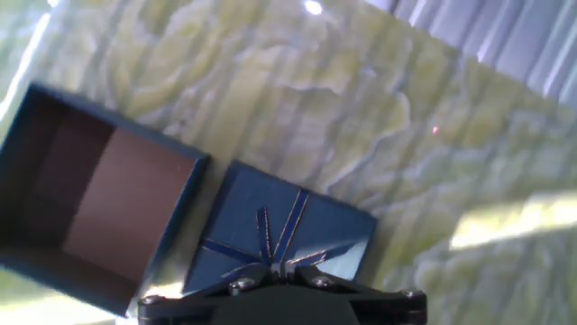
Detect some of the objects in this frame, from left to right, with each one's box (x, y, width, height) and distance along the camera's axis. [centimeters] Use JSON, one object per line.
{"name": "open blue box", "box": [0, 84, 208, 232], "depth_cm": 40.7}
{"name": "open blue box", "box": [184, 161, 193, 132], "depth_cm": 39.0}

